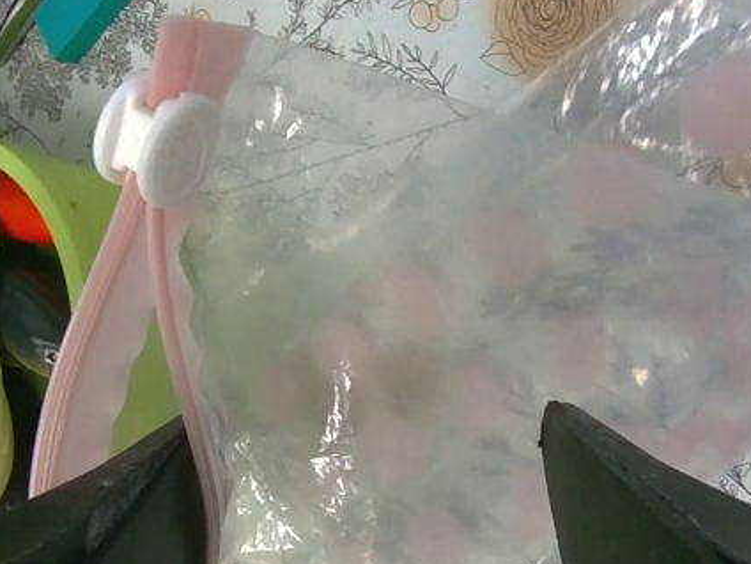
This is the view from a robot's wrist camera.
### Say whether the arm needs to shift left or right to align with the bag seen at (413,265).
To line up with the bag seen at (413,265), the gripper must shift right.

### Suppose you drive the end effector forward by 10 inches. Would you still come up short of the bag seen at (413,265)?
no

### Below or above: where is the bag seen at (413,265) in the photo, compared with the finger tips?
The bag seen at (413,265) appears above the finger tips in the photo.

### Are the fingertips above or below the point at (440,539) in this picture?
In the picture, the fingertips are above the point at (440,539).

